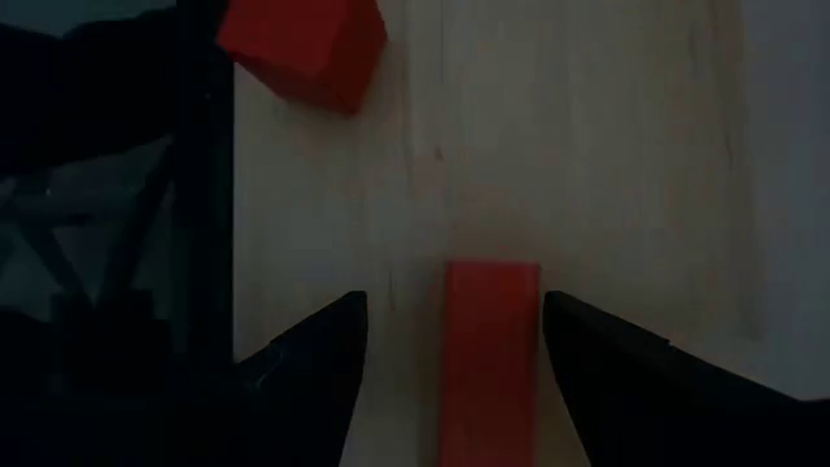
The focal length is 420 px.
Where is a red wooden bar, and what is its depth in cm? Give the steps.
Position in the image: (493, 350)
Edges: (442, 362), (534, 366)
Size in the image = sqrt((534 - 442)^2 + (366 - 362)^2) = 92 px
Actual size: about 2.1 cm
Distance from the camera = focal length * actual size / size in the image = 420 * 2.1 / 92 = 9.6 cm
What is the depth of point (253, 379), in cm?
6.2
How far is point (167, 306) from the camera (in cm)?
12.7
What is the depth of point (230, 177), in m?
0.127
